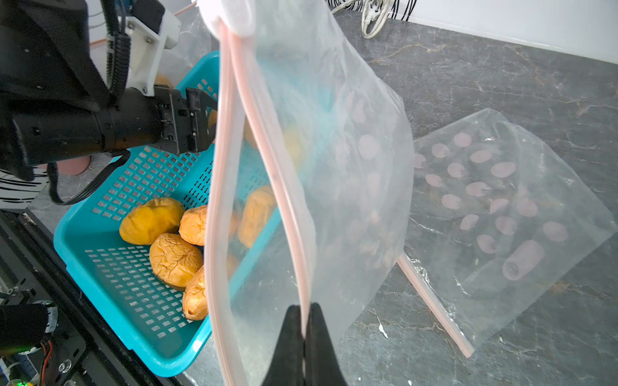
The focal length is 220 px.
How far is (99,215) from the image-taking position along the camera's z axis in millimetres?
311

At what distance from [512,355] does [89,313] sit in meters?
0.600

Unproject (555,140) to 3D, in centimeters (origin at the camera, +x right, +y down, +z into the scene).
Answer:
(37.6, -7.2, 32.1)

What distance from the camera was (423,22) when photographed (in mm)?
441

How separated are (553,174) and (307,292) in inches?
16.96

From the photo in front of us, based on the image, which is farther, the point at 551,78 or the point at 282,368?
the point at 551,78

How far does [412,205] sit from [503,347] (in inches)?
7.09

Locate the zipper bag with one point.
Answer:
[334,150]

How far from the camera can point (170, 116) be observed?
229mm

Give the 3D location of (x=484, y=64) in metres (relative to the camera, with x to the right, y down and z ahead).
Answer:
(0.325, -0.213, 0.385)

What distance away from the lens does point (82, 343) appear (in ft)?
1.064

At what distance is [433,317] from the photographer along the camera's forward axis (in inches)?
10.65

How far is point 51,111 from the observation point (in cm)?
16.6

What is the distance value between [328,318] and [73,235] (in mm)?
350

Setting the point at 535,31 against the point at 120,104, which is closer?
the point at 120,104

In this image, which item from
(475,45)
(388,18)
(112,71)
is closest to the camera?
(112,71)

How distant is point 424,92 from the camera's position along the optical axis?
0.385 metres

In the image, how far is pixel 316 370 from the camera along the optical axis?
61mm
